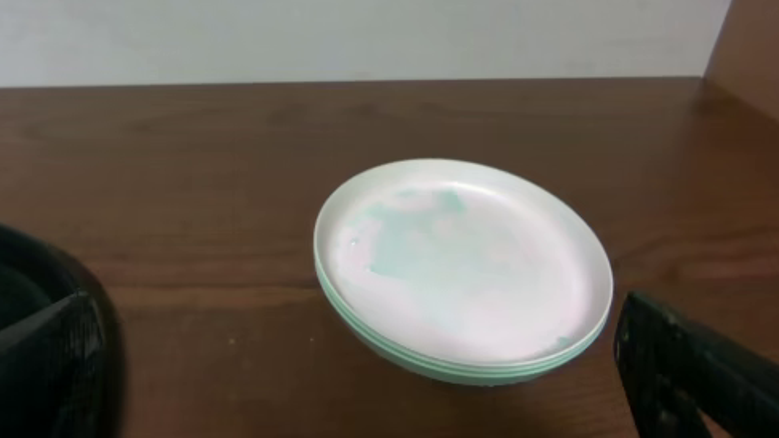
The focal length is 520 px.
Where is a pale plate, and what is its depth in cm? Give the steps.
Pixel: (463, 264)
Endpoints: (315, 235), (612, 294)
Size in pixels = √((612 - 315)² + (294 - 235)²) = 303 px
Real size ≈ 18.2 cm
Distance from the camera = focal length · real size / size in pixels = 520 · 18.2 / 303 = 31.2 cm
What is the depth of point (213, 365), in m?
0.283
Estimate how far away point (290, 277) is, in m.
0.343
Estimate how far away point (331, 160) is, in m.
0.474
